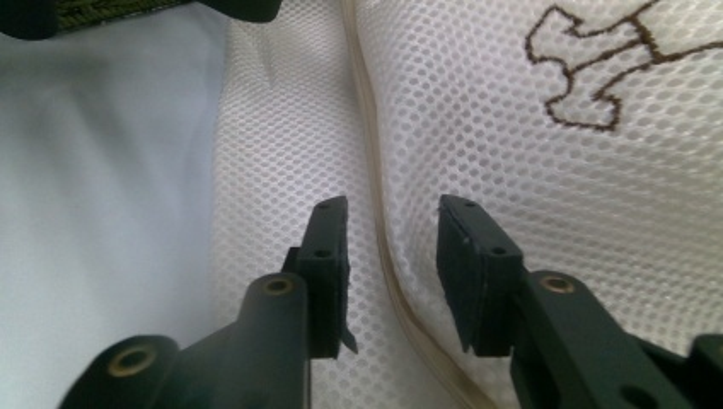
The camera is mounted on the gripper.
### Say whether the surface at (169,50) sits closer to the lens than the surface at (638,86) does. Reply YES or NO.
NO

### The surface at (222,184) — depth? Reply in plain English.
The surface at (222,184) appears at a camera distance of 15.2 cm.

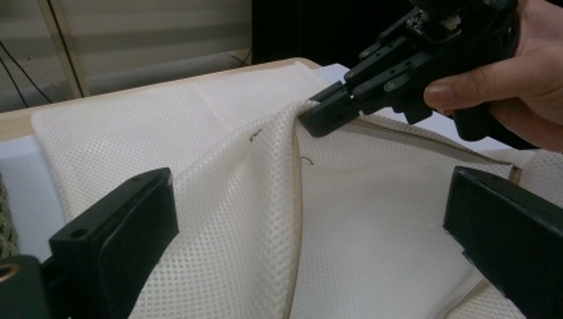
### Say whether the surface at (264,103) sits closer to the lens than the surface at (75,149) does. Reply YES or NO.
NO

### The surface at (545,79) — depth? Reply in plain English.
The surface at (545,79) appears at a camera distance of 15.3 cm.

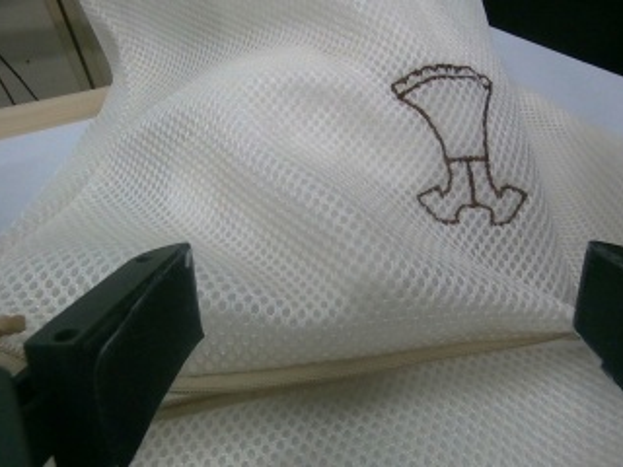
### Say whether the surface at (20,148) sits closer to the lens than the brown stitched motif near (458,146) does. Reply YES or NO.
NO

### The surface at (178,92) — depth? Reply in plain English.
The surface at (178,92) appears at a camera distance of 21.4 cm.

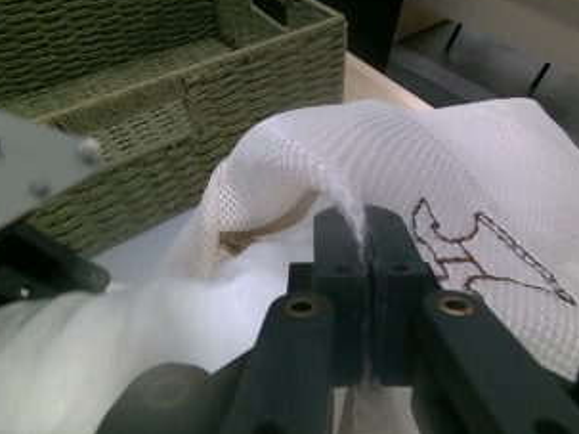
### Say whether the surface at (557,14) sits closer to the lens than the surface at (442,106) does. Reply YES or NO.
YES

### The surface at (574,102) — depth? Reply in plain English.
The surface at (574,102) appears at a camera distance of 150.5 cm.

